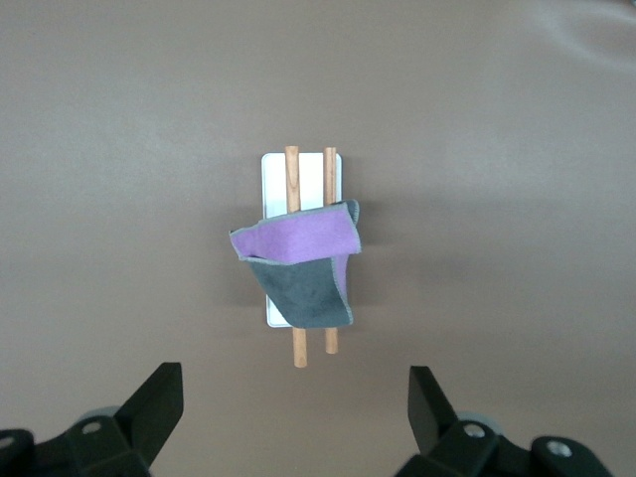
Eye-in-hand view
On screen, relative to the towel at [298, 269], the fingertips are lower.
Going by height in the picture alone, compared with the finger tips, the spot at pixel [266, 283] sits higher.
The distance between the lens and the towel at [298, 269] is 40.4cm.
